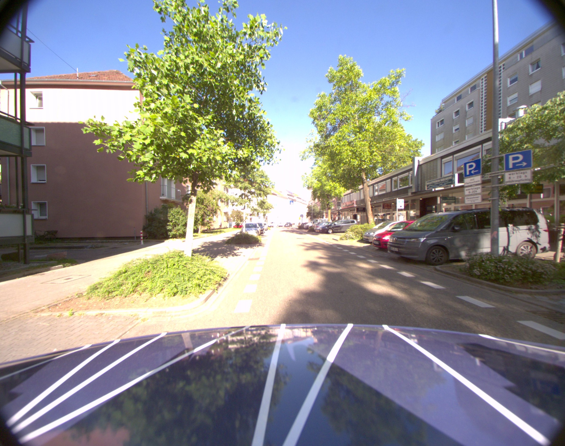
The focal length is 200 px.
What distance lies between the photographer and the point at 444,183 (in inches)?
568

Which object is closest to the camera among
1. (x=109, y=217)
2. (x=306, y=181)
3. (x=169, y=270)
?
(x=169, y=270)

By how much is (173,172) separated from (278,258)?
18.3 ft

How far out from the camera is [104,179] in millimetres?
15218

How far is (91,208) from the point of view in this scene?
15.2 meters

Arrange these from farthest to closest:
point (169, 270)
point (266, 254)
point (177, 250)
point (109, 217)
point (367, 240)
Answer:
point (109, 217) > point (367, 240) > point (177, 250) > point (266, 254) > point (169, 270)

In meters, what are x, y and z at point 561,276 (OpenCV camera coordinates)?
(6.47, 1.19, 4.63)

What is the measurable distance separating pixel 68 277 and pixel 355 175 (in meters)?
17.8

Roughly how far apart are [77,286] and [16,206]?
3.68 meters

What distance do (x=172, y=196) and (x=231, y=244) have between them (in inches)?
429

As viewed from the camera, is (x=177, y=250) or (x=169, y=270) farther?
(x=177, y=250)

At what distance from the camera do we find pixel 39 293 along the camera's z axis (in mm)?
4744

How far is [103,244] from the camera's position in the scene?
14597 mm

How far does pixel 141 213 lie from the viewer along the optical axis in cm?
1539

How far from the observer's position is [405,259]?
7.00 metres

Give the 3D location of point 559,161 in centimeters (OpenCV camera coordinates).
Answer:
(704, -163, 505)

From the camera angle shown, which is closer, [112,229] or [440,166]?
[112,229]

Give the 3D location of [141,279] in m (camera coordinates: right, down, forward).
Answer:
(-3.24, 1.23, 4.52)

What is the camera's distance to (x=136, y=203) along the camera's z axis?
15.3m

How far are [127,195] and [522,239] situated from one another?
2211cm

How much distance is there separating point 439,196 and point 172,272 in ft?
67.0

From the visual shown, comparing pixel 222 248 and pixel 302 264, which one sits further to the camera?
pixel 222 248

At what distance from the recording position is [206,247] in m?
13.1
